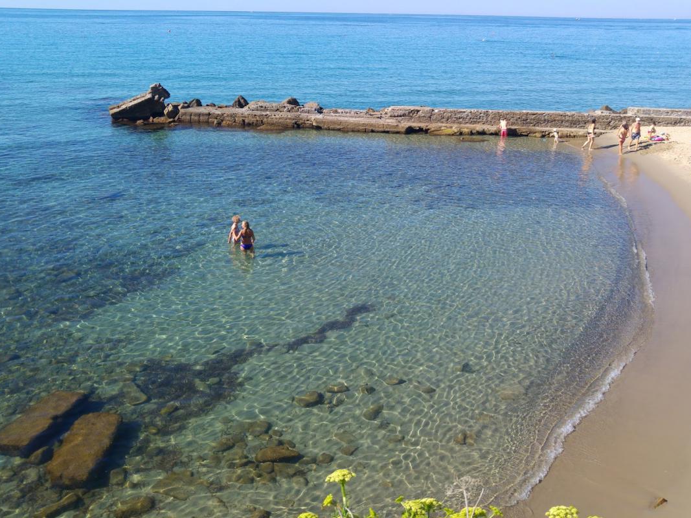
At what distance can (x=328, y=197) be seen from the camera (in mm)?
20445

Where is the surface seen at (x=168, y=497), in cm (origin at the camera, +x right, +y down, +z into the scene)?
(-250, 337, 792)

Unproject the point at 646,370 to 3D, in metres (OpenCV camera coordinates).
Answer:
(5.76, 2.14, 11.12)

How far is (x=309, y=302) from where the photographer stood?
13.3 meters

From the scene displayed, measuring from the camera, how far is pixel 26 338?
11.4m

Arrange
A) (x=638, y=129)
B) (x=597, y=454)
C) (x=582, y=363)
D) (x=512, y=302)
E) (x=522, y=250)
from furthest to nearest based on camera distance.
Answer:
(x=638, y=129)
(x=522, y=250)
(x=512, y=302)
(x=582, y=363)
(x=597, y=454)

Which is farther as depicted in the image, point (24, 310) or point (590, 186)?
point (590, 186)

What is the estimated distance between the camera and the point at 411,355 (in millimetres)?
11462

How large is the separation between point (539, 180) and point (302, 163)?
10.0 m

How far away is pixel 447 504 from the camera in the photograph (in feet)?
26.1

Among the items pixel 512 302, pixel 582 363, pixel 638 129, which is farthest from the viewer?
pixel 638 129

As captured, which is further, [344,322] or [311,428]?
[344,322]

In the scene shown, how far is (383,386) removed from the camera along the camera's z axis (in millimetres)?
10482

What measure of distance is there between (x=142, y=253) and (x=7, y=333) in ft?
14.8

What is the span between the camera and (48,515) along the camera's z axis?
753 centimetres

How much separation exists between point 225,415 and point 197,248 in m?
7.36

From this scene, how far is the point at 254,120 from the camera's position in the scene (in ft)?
107

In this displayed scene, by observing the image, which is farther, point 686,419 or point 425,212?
point 425,212

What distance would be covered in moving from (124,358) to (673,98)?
2001 inches

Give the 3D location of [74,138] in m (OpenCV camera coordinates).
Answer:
(-13.82, -6.15, 28.38)

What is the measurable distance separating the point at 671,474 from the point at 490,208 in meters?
12.4

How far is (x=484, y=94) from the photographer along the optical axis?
4684cm

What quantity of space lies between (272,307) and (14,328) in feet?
17.9
